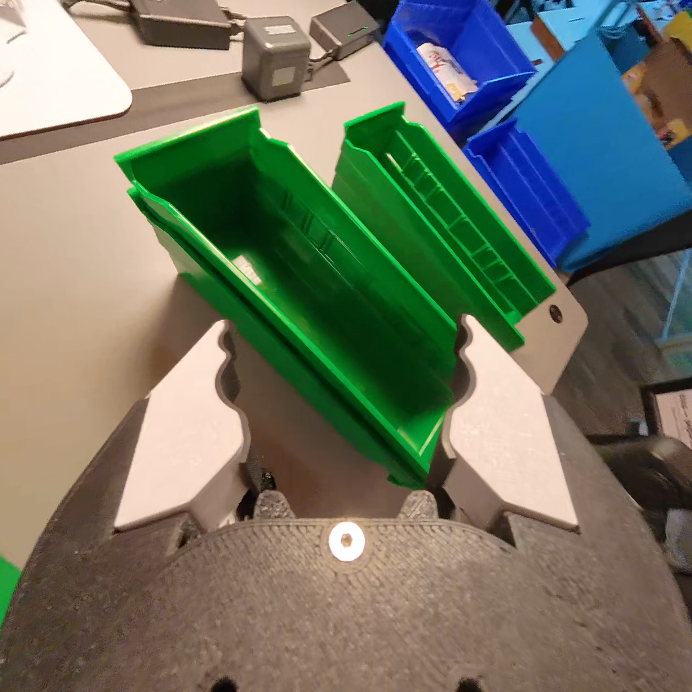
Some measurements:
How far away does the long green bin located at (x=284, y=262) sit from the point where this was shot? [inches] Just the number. 11.8
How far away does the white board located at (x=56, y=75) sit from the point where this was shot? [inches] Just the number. 11.1
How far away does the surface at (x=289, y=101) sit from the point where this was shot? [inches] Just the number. 15.6
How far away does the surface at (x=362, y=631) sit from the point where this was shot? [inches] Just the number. 1.6
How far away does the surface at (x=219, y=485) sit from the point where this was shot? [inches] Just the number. 2.5
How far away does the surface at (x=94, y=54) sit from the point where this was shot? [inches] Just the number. 11.9
